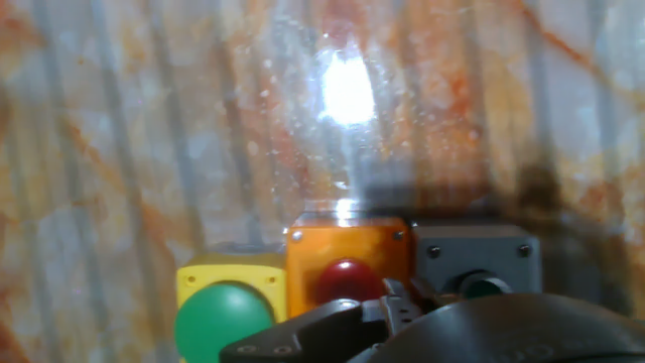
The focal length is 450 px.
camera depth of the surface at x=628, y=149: 13 inches
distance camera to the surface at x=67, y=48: 14 inches
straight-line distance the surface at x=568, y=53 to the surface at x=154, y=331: 15 inches
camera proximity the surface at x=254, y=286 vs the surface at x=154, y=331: The surface at x=254, y=286
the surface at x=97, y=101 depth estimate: 14 inches
